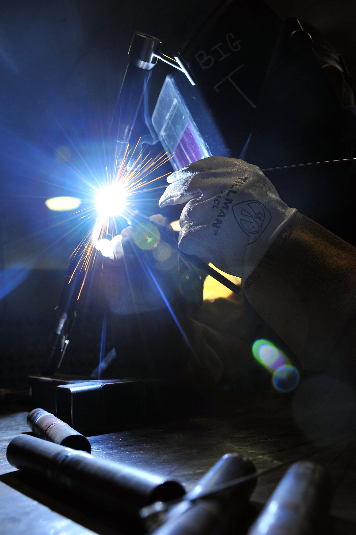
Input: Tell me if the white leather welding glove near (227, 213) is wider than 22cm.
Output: No
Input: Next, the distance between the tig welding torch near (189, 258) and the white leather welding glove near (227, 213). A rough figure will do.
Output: Approximately 9cm
